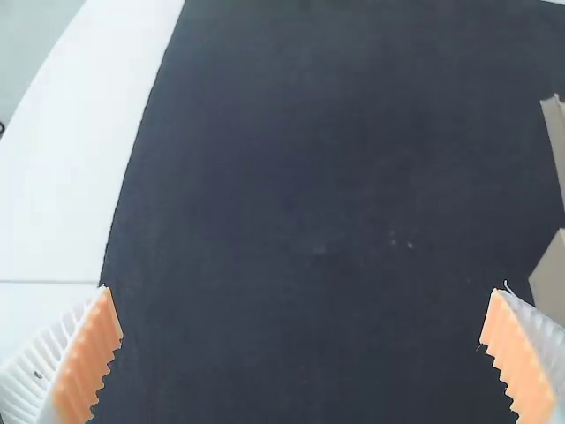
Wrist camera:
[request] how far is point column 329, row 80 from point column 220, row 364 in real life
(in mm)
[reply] That's roughly 398 mm.
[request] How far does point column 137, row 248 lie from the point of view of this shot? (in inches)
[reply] Point column 137, row 248 sits about 18.3 in away.
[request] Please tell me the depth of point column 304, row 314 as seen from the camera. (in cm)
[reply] About 41.8 cm.
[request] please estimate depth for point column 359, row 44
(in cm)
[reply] Roughly 68.1 cm from the viewpoint.
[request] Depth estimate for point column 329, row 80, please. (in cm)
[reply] Its depth is about 62.3 cm.
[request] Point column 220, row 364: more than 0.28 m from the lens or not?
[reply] yes
